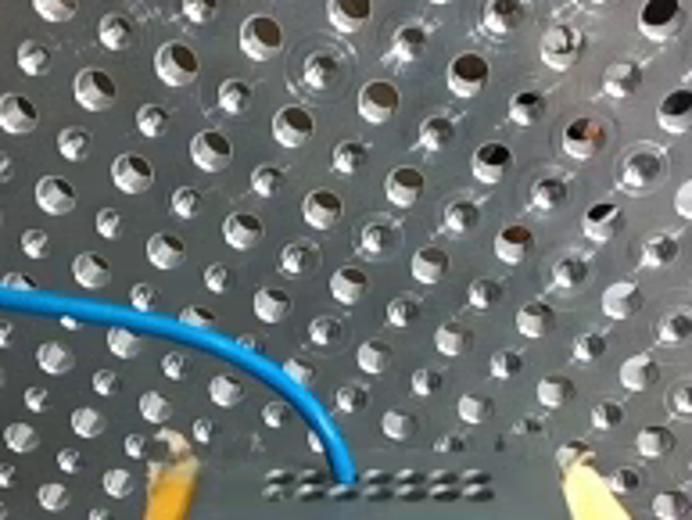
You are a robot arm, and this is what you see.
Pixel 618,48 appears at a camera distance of 23 cm.
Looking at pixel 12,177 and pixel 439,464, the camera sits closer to pixel 439,464.
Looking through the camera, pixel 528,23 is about 23 cm away.
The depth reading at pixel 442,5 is 23 cm.
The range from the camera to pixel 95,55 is 24 cm.
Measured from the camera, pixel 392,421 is 27 cm away.
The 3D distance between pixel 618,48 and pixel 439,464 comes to 13 cm.
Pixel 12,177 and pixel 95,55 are 4 cm apart.
